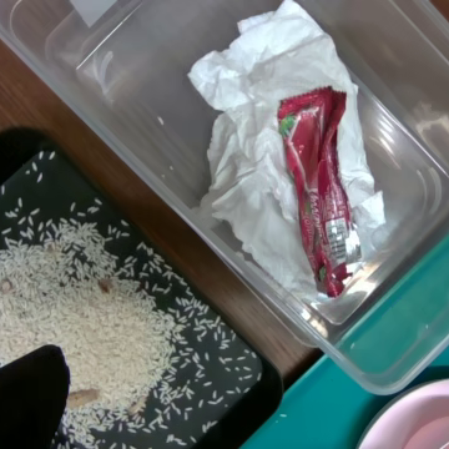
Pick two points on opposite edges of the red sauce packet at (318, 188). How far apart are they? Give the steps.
Physical size ≈ 13.5 cm
Edge pixels: (310, 92), (328, 295)
Size in pixels = √((328 - 310)² + (295 - 92)²) = 204 px
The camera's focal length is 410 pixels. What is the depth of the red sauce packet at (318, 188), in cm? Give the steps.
Depth = focal length · physical size / size in pixels = 410 · 13.5 / 204 = 27.1 cm
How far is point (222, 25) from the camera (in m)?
0.32
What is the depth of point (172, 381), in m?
0.32
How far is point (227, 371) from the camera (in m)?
0.32
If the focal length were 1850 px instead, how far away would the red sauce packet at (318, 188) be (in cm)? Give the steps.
Depth = focal length · physical size / size in pixels = 1850 · 13.5 / 204 = 122.4 cm
